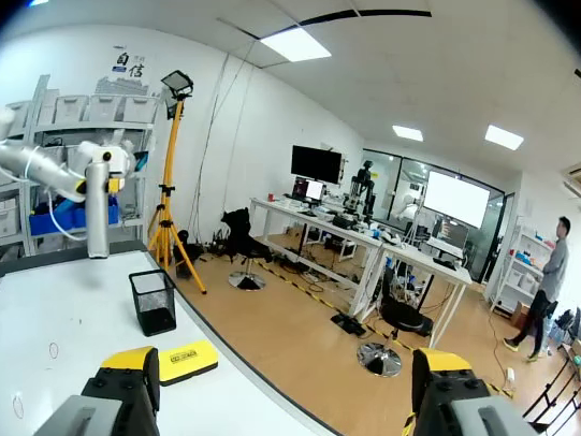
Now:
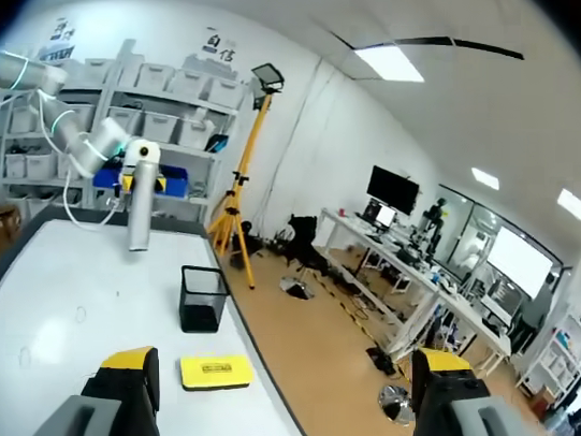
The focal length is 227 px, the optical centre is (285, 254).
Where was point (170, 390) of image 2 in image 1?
hidden
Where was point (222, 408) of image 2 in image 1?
[200, 392]
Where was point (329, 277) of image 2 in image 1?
[274, 262]
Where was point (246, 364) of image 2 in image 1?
[208, 346]
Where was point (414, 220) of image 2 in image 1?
[344, 188]
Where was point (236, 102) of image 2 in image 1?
[150, 116]
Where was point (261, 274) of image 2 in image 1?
[208, 276]
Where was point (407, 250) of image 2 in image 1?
[342, 216]
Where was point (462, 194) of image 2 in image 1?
[387, 153]
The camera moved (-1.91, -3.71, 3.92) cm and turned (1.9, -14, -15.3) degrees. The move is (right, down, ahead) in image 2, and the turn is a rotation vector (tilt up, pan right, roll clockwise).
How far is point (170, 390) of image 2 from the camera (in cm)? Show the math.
In image 1: hidden, so can't triangulate
Estimated depth: about 25.3 cm
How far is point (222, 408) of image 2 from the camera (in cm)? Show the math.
In image 1: (200, 392)
Lens distortion: too large to triangulate
Estimated depth: about 26.3 cm
